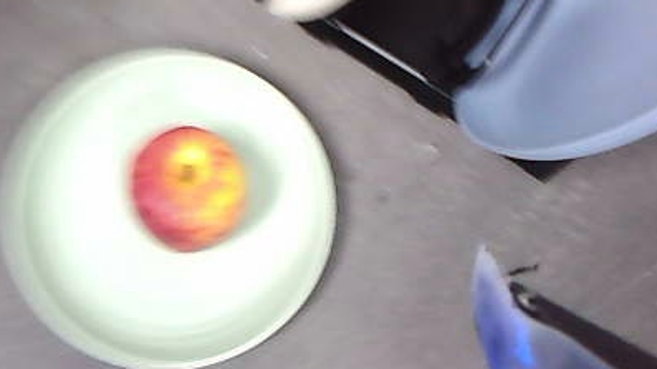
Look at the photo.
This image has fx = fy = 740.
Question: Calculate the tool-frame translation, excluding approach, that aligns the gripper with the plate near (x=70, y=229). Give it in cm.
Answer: 10.1 to the left / 14.8 down

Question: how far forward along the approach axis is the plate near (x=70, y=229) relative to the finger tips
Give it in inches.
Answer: 11.9

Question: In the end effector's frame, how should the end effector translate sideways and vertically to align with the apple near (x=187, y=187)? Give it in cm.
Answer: 2.4 to the left / 10.0 down

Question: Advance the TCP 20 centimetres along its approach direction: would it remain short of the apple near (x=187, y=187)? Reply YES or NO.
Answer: YES

